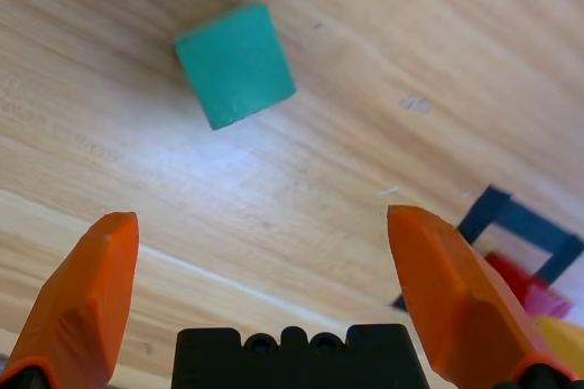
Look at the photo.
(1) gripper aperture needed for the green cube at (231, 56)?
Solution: roughly 4.0 centimetres
